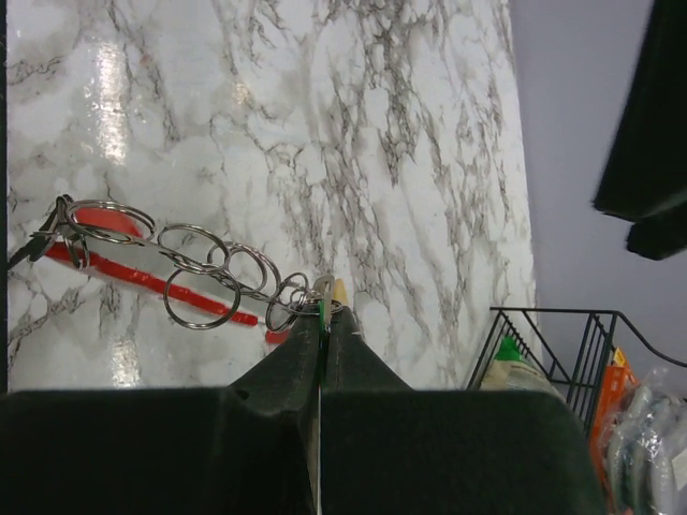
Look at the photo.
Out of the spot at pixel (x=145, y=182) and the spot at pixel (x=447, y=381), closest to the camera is the spot at pixel (x=145, y=182).
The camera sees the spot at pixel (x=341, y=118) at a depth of 48.2 cm.
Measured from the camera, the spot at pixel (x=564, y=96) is 68.9 cm away.
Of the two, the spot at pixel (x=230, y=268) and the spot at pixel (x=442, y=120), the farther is the spot at pixel (x=442, y=120).
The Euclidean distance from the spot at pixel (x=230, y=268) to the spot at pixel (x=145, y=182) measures 10.1 cm.
